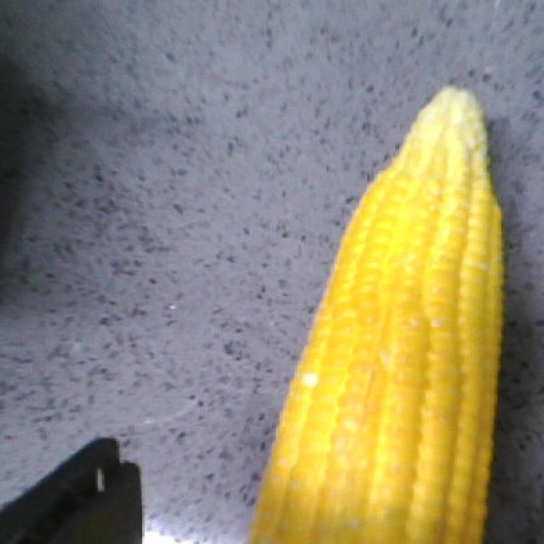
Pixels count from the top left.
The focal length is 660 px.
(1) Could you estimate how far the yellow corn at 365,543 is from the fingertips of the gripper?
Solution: approx. 2.1 cm
